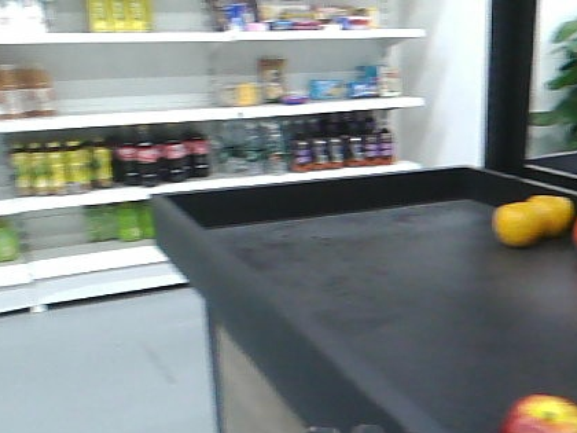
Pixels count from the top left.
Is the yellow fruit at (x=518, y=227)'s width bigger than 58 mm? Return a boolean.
True
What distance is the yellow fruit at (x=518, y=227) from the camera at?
Roughly 1171 mm.
